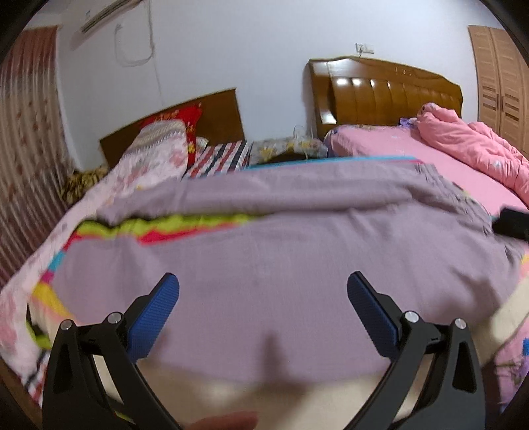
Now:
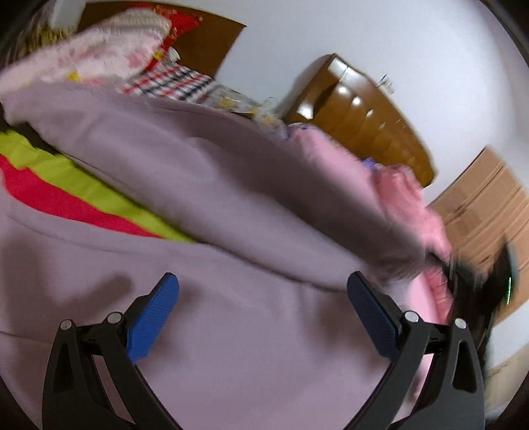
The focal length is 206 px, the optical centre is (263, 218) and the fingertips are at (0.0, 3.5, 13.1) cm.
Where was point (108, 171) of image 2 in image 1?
[206, 208]
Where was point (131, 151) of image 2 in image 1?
[216, 194]
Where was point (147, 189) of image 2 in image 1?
[233, 204]
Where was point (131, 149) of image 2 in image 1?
[215, 193]
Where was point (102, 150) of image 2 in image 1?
[197, 201]
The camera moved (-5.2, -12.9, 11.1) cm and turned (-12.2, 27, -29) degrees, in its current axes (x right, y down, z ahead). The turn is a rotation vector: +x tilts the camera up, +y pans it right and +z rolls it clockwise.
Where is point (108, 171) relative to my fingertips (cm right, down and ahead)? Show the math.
Match in image 1: (206, 208)
Lens distortion: too large to triangulate
Estimated depth ≈ 16.7 cm
Right of the camera ≈ -16.4 cm
Down from the camera ≈ -4.9 cm
From the fingertips = (right, down, depth) - fingertips = (-16.4, -4.9, 16.7) - (0.0, 3.5, 13.1) = (-16.4, -8.4, 3.6) cm
Would the fingertips close on that exact spot? no
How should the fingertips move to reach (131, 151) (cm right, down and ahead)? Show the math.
Match in image 1: (216, 194)
Lens distortion: too large to triangulate
Estimated depth ≈ 18.7 cm
Right of the camera ≈ -14.7 cm
Down from the camera ≈ -7.4 cm
From the fingertips = (right, down, depth) - fingertips = (-14.7, -7.4, 18.7) - (0.0, 3.5, 13.1) = (-14.7, -10.9, 5.6) cm
Would the fingertips close on that exact spot? no
